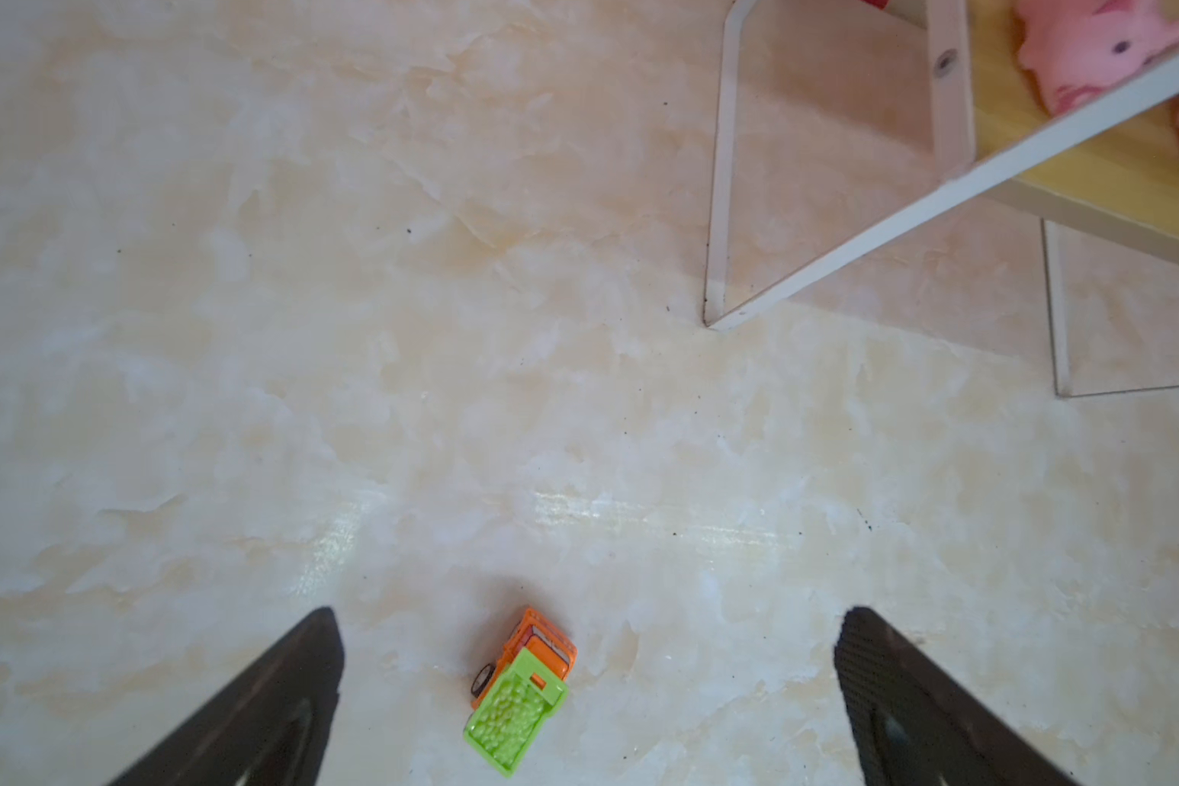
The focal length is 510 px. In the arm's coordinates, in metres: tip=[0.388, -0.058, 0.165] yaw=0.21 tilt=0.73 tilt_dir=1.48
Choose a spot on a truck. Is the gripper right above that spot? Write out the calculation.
Truck: pixel (521, 690)
Where the gripper would land: (499, 528)
Gap right in the image ≈ 0.009 m
Gap up in the image ≈ -0.056 m
Image right, in the arm's axes = (cos(yaw), sin(yaw)) = (cos(0.21), sin(0.21)) = (0.978, 0.208)
Image up, in the arm's axes = (-sin(yaw), cos(yaw)) = (-0.208, 0.978)
Move = gap right × image right + gap up × image up = 0.009 × (0.978, 0.208) + (-0.056) × (-0.208, 0.978) = (0.020, -0.053) m
New position = tip + move = (0.388, -0.058) + (0.020, -0.053) = (0.408, -0.111) m
Distance to move = √(0.020² + (-0.053)²) = 0.057 m
Lined up (within 0.02 m)? 0.057 ≥ 0.02, so no
